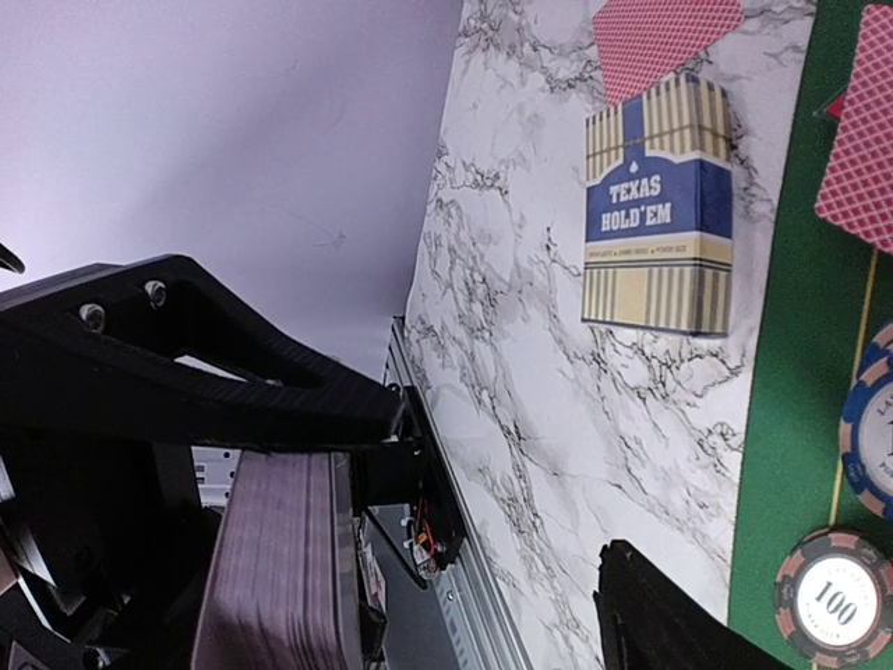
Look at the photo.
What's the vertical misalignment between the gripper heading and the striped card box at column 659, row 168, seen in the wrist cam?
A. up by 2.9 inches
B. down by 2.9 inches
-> A. up by 2.9 inches
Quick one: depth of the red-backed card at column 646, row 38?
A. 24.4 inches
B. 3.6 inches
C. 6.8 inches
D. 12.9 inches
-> C. 6.8 inches
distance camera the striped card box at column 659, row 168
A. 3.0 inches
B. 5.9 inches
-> B. 5.9 inches
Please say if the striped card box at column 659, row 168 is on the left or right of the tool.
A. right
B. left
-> A. right
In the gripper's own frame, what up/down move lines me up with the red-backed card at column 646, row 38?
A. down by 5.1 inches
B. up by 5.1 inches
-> B. up by 5.1 inches
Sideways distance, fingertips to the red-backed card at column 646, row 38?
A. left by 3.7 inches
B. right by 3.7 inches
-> B. right by 3.7 inches
